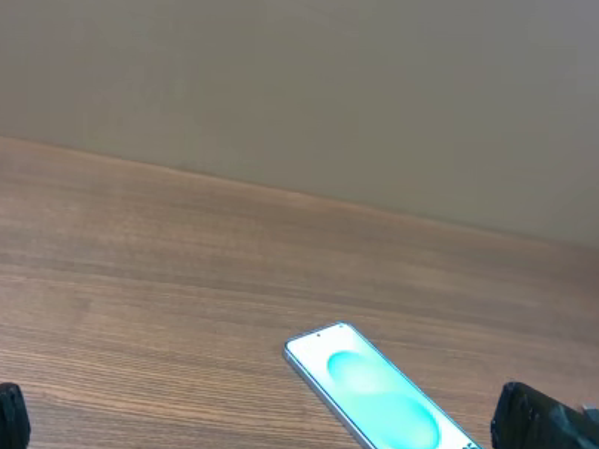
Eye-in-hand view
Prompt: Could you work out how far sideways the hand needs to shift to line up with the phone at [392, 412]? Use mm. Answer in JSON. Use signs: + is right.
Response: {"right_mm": 87}

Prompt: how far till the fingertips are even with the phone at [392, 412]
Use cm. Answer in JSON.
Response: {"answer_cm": 17.2}

